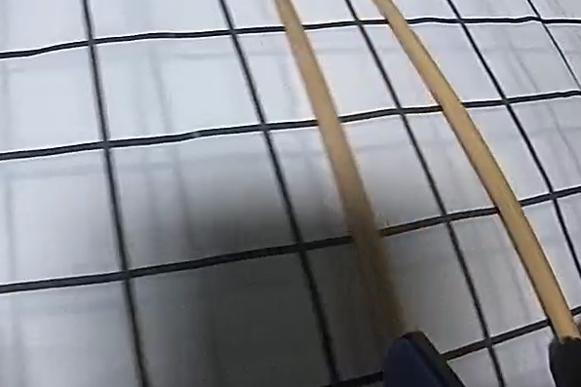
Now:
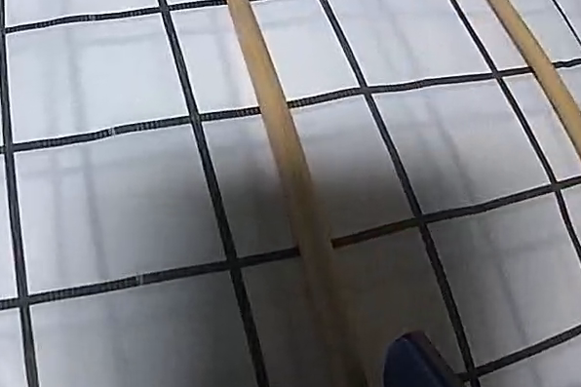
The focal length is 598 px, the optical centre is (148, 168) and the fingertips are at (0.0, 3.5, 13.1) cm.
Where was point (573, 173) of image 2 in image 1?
[567, 185]
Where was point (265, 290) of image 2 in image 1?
[327, 269]
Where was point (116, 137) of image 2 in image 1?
[199, 140]
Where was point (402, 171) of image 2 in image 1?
[430, 178]
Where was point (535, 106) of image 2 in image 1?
[537, 129]
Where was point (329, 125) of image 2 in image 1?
[373, 138]
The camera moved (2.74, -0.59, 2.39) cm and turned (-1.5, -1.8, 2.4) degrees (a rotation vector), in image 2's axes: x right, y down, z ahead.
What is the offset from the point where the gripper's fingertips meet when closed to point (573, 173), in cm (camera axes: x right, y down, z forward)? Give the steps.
Match in image 1: (567, 185)
Lens distortion: too large to triangulate
Estimated depth ≈ 13.8 cm
Right of the camera ≈ 12.0 cm
Down from the camera ≈ 0.1 cm
Offset = (right, down, depth) - fingertips = (12.0, 0.1, 13.8) - (0.0, 3.5, 13.1) = (12.0, -3.4, 0.7) cm
Between the fingers? no
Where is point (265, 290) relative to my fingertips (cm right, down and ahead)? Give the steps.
Match in image 1: (327, 269)
Lens distortion: small
Without the rotation = (327, 269) rotated by (1.5, 1.8, -2.4) degrees = (351, 246)
Shift in x = 351 - 265 = 86 px
Pixels from centre = 351 - 148 = 203 px
Depth = (focal length × move right - pixels from centre × move ahead) / shift = (598 × 2.74 - 203 × 2.39) / 86 = (1638.52 - 485.17) / 86 = 1153.35 / 86 = 13.4 cm
Right of the camera = (x - centre x) × depth / focal length = (265 - 148) × 13.4 / 598 = 2.6 cm
Down from the camera = (y - centre y) × depth / focal length = (290 - 168) × 13.4 / 598 = 2.7 cm
Offset = (right, down, depth) - fingertips = (2.6, 2.7, 13.4) - (0.0, 3.5, 13.1) = (2.6, -0.8, 0.3) cm
Between the fingers? maybe
